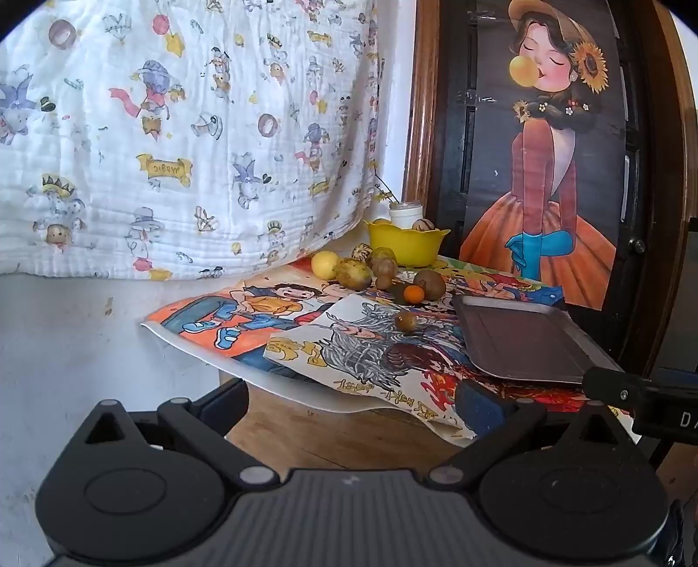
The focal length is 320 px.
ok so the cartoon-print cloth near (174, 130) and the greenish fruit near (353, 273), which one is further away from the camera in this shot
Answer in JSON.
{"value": "greenish fruit"}
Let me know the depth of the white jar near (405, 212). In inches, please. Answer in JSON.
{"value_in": 28.2}
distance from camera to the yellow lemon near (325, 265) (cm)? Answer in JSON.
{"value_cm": 55.8}
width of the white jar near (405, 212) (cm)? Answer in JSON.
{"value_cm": 7.8}
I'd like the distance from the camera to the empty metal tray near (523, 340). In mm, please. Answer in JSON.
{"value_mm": 386}
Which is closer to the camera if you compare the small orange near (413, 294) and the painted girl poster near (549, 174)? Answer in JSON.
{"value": "small orange"}
